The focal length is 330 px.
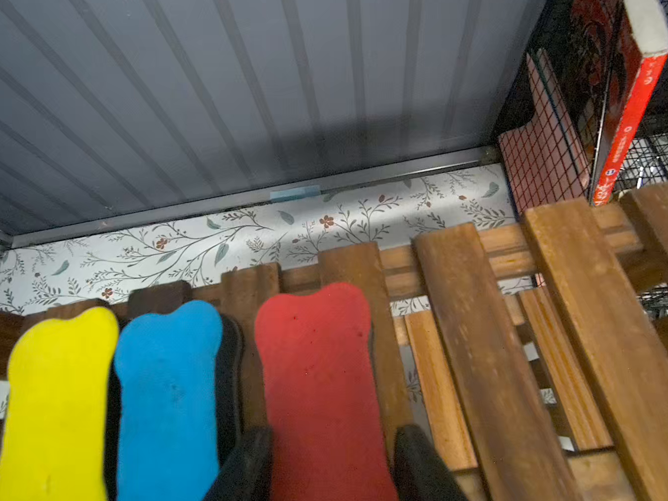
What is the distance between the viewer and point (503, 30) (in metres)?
0.33

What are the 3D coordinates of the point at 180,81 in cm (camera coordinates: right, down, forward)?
(-15.8, -16.2, 34.1)

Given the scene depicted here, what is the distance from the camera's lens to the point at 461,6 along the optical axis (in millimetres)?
308

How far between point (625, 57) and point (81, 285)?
2.039ft

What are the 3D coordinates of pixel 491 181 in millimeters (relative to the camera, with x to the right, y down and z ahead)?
(204, -83, 436)

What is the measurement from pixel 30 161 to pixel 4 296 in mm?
199

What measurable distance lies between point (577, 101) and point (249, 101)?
0.33 m

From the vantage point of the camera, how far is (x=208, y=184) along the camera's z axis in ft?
1.62

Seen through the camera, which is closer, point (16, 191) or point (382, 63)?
point (382, 63)

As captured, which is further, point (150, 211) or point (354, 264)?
point (150, 211)

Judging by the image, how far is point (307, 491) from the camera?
0.266 ft

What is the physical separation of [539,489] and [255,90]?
0.38 metres

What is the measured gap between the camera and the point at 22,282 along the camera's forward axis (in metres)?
0.47

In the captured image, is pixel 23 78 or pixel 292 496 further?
pixel 23 78

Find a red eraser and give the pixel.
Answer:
[317,394]

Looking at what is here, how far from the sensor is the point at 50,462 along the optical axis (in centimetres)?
9.9

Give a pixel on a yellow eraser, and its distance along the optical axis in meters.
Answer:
[54, 419], 0.104 meters

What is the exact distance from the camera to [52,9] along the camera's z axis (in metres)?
0.27

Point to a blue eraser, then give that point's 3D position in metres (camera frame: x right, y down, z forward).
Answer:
[168, 409], at (-0.051, 0.046, 0.101)

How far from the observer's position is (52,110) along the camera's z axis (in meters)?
0.35
